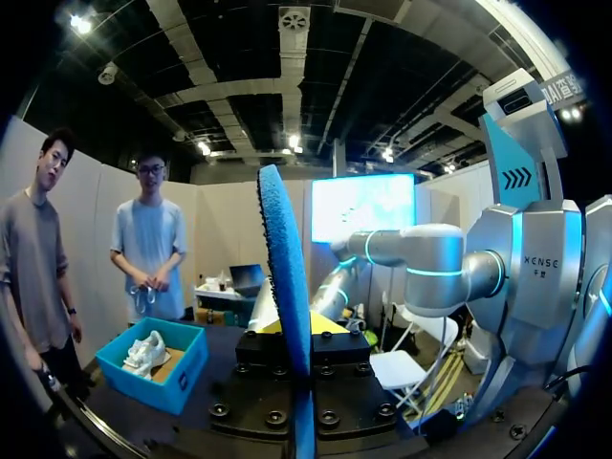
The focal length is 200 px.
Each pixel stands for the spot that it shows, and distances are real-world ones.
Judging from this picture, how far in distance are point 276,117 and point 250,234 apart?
148.14 inches

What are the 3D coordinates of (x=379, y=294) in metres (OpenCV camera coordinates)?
(0.875, 0.701, 2.187)

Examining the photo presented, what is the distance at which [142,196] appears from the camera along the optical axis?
0.826 metres

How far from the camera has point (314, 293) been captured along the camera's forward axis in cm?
235.8

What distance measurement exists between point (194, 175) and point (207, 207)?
523.2 cm

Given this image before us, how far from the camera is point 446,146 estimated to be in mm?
4364

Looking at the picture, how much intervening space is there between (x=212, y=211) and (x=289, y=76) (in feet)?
9.833

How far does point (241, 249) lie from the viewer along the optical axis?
244.8cm

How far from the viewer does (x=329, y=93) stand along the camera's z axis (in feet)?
11.863

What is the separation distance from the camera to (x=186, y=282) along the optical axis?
246.4cm

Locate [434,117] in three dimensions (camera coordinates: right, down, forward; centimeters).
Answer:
(305.3, -274.6, 342.1)

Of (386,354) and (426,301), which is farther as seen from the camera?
(386,354)

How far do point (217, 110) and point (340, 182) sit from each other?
13.741 ft

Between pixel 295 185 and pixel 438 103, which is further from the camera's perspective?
pixel 438 103

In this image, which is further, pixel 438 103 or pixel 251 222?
pixel 438 103

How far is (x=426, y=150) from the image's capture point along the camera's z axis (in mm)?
4919

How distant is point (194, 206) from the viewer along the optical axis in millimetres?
2510
